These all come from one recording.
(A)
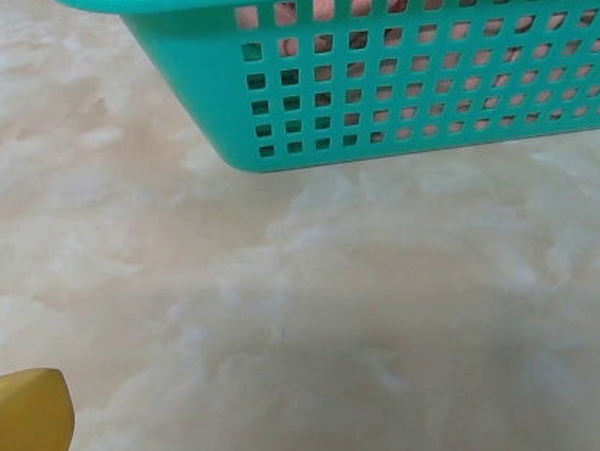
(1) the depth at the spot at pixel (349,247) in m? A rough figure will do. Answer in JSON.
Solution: {"answer_m": 0.21}
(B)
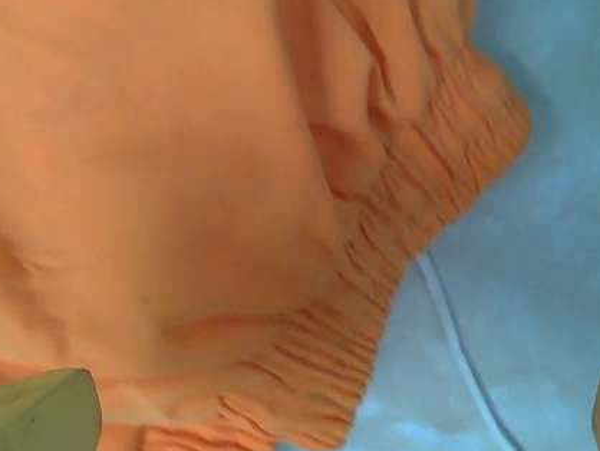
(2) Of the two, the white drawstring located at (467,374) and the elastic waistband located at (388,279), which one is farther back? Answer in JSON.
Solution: {"answer": "white drawstring"}
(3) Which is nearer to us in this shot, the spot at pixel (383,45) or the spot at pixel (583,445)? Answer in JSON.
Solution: {"answer": "spot at pixel (383,45)"}
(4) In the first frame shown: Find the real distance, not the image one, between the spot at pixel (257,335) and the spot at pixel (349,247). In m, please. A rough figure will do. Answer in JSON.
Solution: {"answer_m": 0.05}
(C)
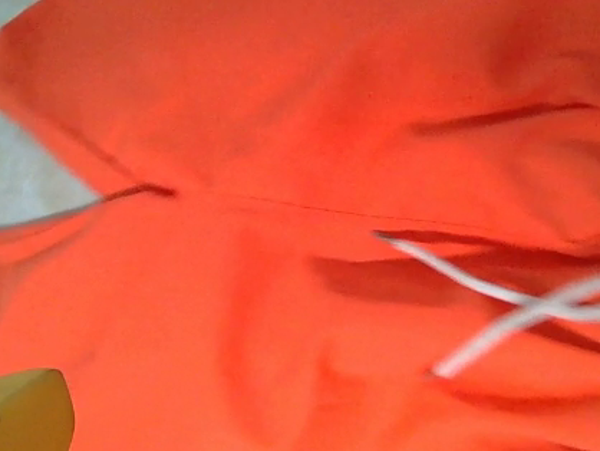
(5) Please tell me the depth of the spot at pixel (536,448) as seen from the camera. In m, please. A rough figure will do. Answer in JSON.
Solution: {"answer_m": 0.22}
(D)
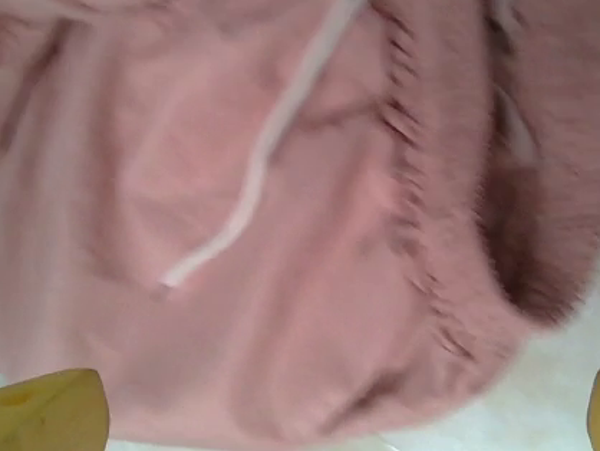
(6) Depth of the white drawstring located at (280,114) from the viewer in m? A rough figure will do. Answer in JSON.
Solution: {"answer_m": 0.23}
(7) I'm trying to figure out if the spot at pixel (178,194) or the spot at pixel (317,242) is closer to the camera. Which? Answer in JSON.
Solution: {"answer": "spot at pixel (317,242)"}
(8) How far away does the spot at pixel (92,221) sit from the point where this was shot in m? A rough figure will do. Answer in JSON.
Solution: {"answer_m": 0.32}
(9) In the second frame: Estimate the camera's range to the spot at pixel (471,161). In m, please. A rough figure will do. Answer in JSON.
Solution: {"answer_m": 0.19}
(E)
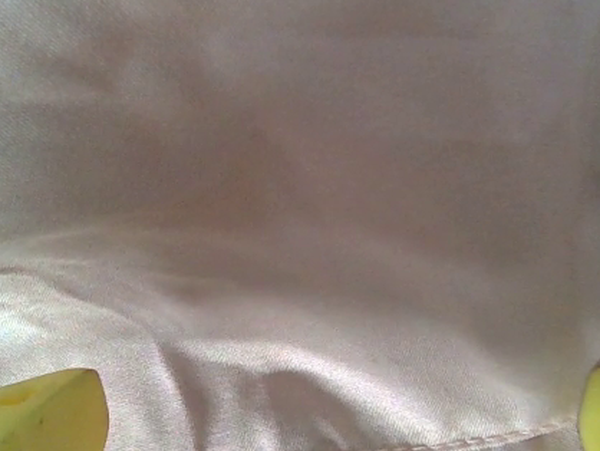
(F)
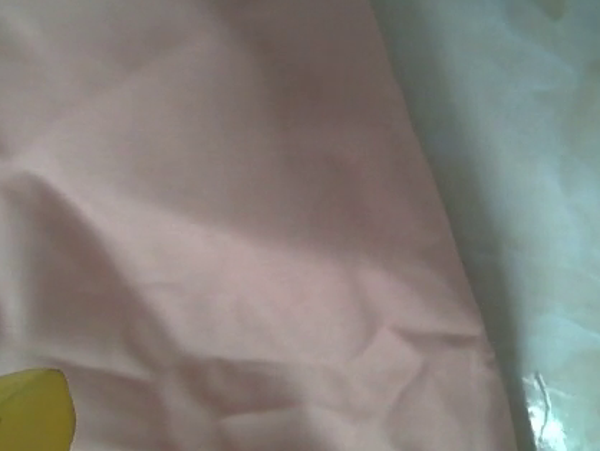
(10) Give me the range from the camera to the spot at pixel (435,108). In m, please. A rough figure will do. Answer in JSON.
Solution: {"answer_m": 0.14}
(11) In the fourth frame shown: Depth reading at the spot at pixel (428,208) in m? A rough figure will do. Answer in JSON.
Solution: {"answer_m": 0.20}
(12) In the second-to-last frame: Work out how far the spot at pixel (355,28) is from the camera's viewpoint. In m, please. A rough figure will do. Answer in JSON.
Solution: {"answer_m": 0.09}
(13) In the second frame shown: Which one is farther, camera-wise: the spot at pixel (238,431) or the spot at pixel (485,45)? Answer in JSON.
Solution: {"answer": "spot at pixel (485,45)"}
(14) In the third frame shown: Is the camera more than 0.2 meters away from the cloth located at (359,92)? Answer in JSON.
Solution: {"answer": true}
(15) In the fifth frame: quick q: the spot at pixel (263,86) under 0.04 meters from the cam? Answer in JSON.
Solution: {"answer": false}
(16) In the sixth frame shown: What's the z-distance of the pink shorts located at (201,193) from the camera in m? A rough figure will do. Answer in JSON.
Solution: {"answer_m": 0.17}
